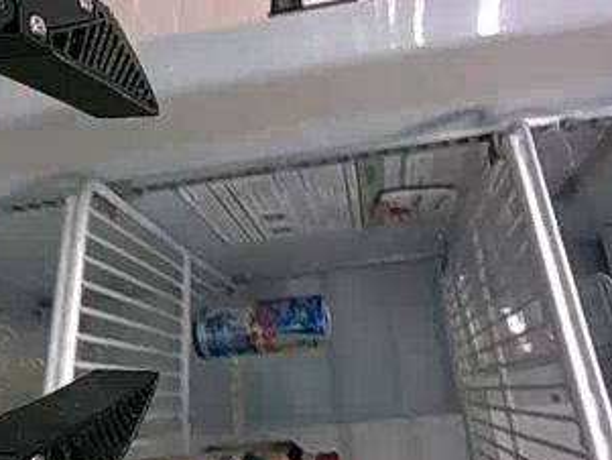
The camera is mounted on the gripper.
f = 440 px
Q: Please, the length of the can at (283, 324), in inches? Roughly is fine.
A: I make the can at (283, 324) about 5 inches.
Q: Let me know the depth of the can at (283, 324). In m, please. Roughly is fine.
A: Depth: 0.42 metres.
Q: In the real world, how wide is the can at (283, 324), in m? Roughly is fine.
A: 0.05 metres
